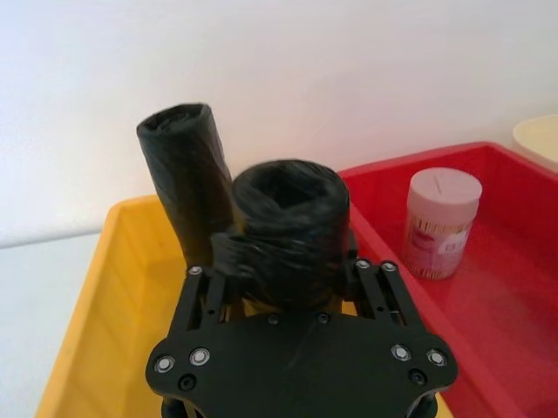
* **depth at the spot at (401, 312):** 13 centimeters.
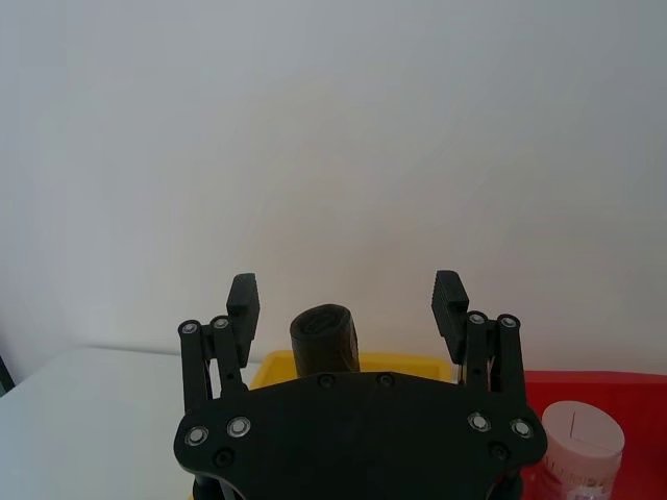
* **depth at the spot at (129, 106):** 40 centimeters.
